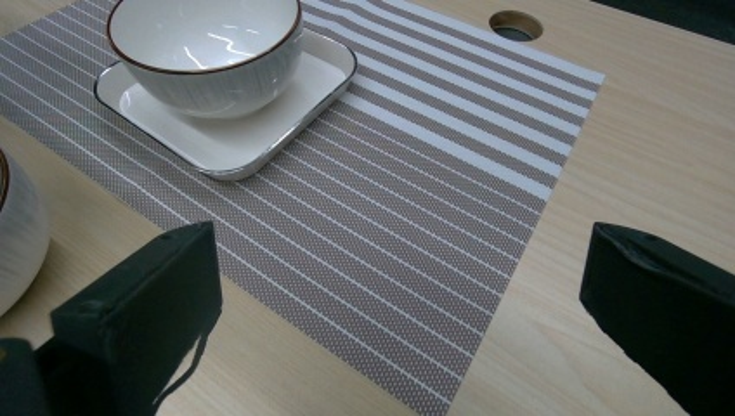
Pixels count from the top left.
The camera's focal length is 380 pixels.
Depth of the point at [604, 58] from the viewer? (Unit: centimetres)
roughly 32.9 cm
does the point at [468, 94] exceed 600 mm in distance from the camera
nope
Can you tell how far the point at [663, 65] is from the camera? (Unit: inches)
roughly 12.8 in
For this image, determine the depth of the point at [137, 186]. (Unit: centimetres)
roughly 24.3 cm
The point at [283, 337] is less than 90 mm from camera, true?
nope
